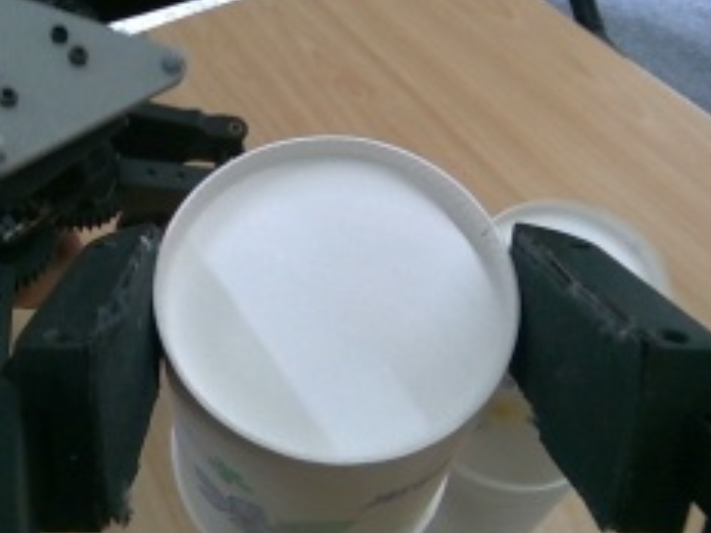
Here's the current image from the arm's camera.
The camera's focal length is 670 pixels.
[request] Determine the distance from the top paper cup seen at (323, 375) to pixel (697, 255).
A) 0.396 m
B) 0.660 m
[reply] A
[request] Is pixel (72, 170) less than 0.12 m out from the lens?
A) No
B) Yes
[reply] A
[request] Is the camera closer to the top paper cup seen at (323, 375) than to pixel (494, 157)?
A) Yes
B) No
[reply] A
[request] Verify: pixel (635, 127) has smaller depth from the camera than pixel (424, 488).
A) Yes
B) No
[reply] B
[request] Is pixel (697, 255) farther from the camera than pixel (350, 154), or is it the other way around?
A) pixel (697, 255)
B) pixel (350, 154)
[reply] A
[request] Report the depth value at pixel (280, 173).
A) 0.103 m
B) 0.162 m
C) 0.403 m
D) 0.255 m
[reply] A
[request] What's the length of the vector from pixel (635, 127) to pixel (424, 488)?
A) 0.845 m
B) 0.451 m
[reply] B
